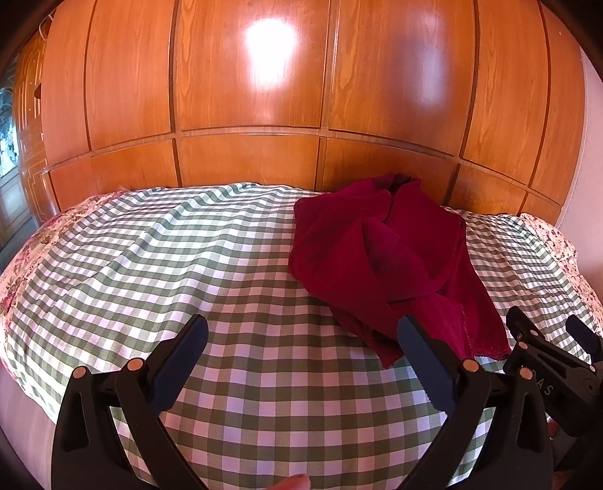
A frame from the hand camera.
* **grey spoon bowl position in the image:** grey spoon bowl not found
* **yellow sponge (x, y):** can't see any yellow sponge
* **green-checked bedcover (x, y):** 169,256
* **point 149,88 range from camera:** 39.4 cm
